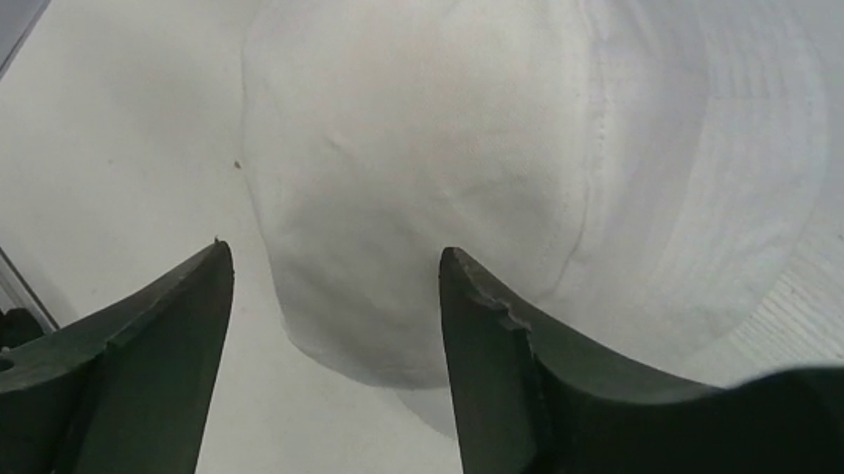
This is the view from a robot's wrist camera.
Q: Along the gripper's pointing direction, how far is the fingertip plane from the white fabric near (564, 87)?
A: 0.032 meters
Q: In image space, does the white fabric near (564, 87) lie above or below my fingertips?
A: Above
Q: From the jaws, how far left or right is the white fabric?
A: Right 0.056 meters
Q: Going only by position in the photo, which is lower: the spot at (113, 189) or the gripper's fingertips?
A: The gripper's fingertips
